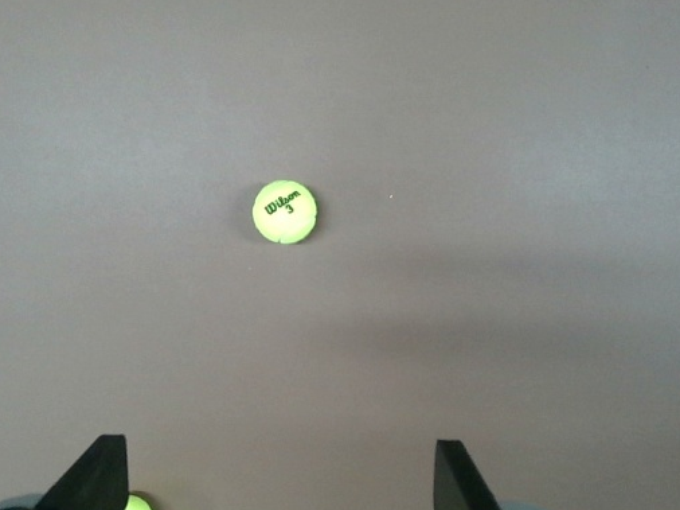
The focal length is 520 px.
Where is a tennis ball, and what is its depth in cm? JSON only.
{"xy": [285, 206], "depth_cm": 54.2}
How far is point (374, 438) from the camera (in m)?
0.640
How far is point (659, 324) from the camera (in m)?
0.626
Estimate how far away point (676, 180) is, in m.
0.603
